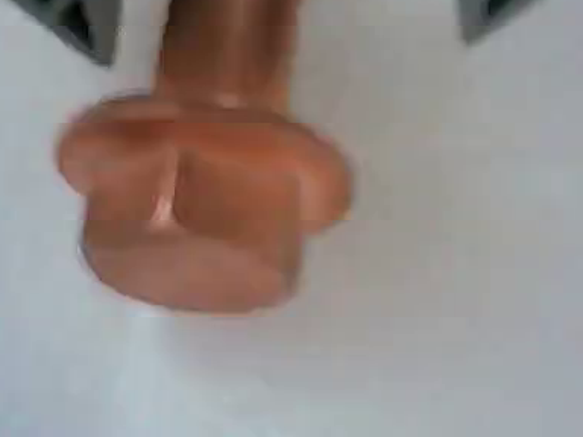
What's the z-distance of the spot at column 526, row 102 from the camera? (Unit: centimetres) 13.0
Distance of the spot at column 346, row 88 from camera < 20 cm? yes
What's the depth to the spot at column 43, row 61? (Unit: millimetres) 120
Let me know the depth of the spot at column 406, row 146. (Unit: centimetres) 13.2
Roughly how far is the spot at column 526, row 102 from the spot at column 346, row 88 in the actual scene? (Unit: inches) 1.3
